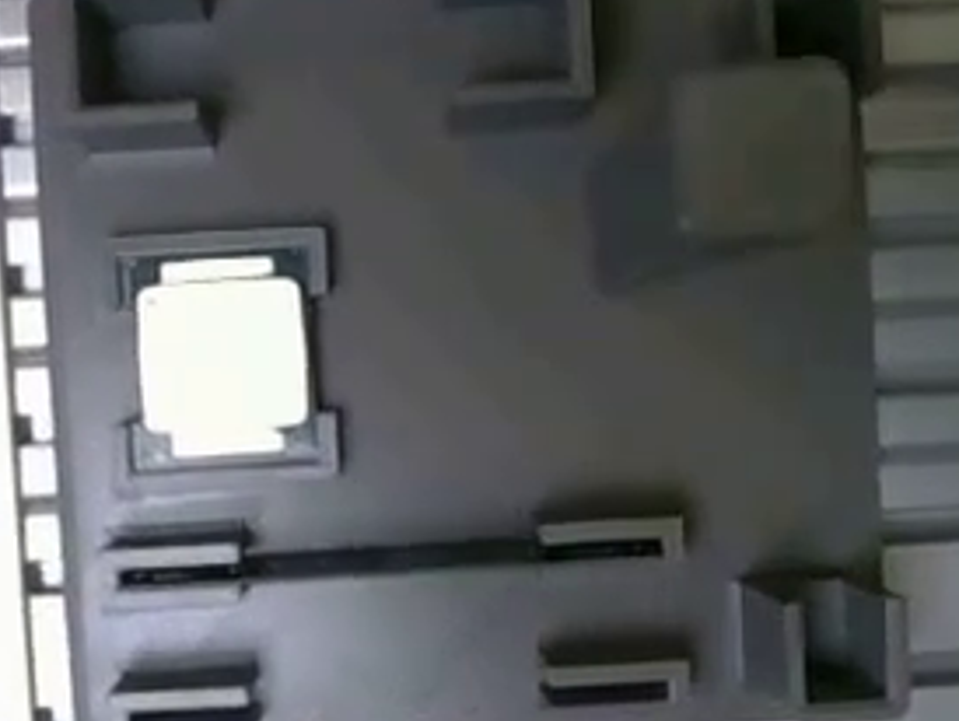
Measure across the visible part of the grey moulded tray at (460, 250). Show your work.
True size: about 21.2 cm
Edges: (55, 364), (869, 319)
Apparent size = sqrt((869 - 55)^2 + (364 - 319)^2) = 815 px
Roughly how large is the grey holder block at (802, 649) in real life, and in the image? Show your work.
True size: about 4.7 cm
Edges: (729, 649), (908, 649)
Apparent size = 908 - 729 = 179 px
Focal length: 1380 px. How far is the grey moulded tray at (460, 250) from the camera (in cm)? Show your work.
Depth = focal length * true size / apparent size = 1380 * 21.2 / 815 = 35.9 cm
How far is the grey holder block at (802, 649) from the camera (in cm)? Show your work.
Depth = focal length * true size / apparent size = 1380 * 4.7 / 179 = 36.2 cm
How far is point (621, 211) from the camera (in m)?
0.295
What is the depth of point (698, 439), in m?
0.358
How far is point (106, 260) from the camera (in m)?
0.347
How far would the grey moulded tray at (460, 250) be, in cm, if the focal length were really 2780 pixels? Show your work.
Depth = focal length * true size / apparent size = 2780 * 21.2 / 815 = 72.3 cm
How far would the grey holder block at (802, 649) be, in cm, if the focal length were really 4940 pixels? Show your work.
Depth = focal length * true size / apparent size = 4940 * 4.7 / 179 = 129.7 cm
